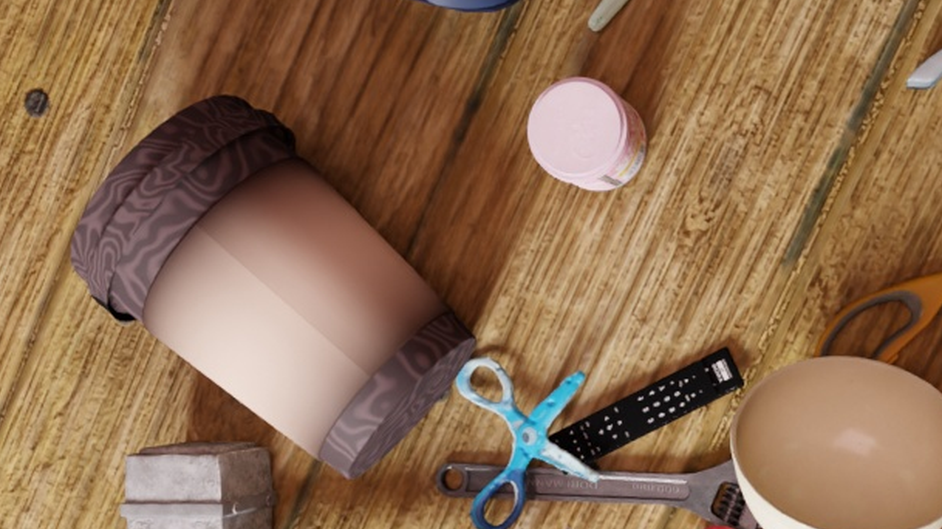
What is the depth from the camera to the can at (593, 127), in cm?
94.7
